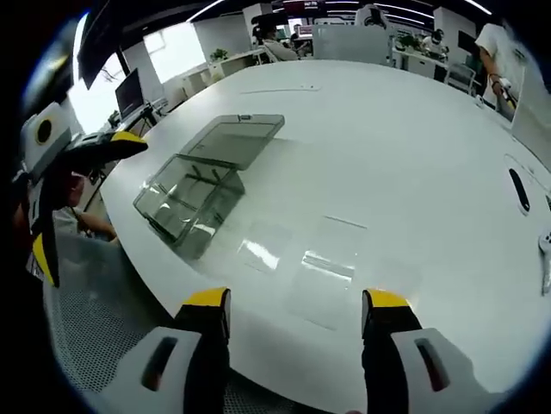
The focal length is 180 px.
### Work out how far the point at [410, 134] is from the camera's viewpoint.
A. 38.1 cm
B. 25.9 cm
B. 25.9 cm

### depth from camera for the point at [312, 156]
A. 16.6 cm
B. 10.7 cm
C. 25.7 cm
C. 25.7 cm

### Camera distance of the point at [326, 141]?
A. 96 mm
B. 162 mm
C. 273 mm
C. 273 mm

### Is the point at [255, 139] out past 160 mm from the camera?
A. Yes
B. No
A. Yes

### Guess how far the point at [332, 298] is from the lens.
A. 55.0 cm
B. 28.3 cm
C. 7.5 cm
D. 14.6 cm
D. 14.6 cm

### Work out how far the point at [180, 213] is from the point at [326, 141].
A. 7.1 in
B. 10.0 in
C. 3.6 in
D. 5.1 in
B. 10.0 in

